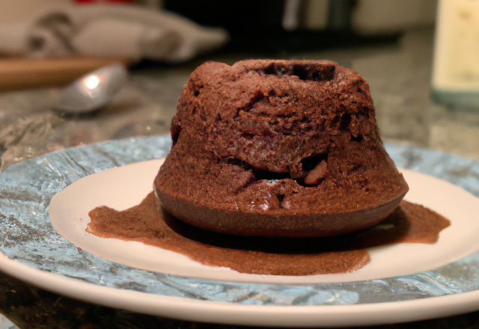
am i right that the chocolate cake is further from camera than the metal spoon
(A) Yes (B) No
B
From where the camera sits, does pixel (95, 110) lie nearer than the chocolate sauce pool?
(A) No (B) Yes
A
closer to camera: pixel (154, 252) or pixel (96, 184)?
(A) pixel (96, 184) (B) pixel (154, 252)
B
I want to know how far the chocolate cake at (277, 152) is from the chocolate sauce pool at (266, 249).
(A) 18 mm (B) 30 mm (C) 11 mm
B
